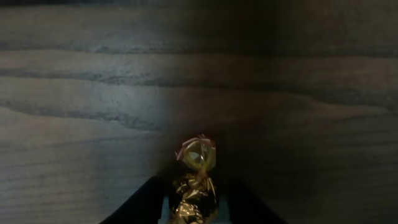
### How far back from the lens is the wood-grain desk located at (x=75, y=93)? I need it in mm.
It's about 95 mm away.

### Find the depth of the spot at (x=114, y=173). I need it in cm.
10.3 cm from the camera.

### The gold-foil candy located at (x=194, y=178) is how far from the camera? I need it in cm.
Its depth is about 8.8 cm.

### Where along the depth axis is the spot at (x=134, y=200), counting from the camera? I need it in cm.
7.2 cm from the camera.

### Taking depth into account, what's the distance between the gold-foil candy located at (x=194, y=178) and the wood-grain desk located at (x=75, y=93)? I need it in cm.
Roughly 6.8 cm.

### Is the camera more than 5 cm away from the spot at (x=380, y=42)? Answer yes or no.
yes

